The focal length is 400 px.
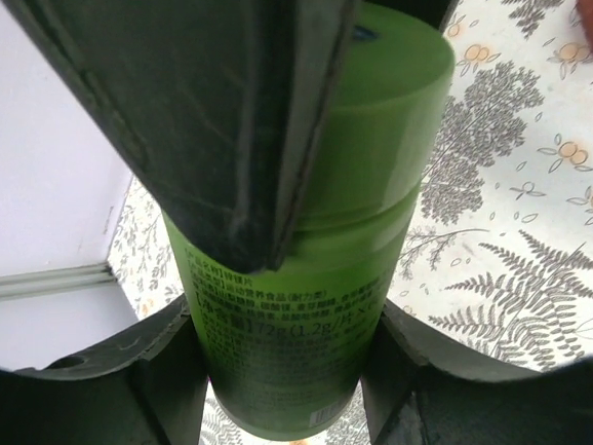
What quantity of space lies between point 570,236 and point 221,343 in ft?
0.836

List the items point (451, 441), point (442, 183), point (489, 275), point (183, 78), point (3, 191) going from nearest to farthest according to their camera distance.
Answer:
point (183, 78) < point (451, 441) < point (489, 275) < point (442, 183) < point (3, 191)

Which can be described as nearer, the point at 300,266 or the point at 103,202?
the point at 300,266

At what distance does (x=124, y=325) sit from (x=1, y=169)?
0.328m

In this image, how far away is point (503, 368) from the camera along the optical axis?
0.065 m

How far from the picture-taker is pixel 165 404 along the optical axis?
3.30 inches

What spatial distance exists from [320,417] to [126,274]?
0.647 m

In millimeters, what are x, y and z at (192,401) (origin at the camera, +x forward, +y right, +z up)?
(105, -28, -48)

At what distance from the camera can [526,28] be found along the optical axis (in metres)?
0.269

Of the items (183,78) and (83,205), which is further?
(83,205)

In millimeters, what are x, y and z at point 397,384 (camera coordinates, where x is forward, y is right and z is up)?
(88, 22, -36)

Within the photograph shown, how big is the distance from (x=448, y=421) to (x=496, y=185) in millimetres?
259

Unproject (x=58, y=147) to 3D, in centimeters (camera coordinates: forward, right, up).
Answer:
(57.2, -34.4, 10.8)

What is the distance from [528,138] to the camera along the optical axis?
0.887 ft

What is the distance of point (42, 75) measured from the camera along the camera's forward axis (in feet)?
1.642

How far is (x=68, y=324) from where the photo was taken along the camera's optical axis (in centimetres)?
66.4

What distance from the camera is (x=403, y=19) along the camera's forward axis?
2.83 inches

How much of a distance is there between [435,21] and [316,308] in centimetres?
5.9

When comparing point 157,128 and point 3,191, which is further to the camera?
point 3,191

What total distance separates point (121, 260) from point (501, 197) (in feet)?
2.012

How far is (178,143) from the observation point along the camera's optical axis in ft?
0.125

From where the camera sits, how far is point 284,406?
10.1 centimetres

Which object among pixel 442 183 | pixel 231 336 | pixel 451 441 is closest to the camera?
pixel 451 441
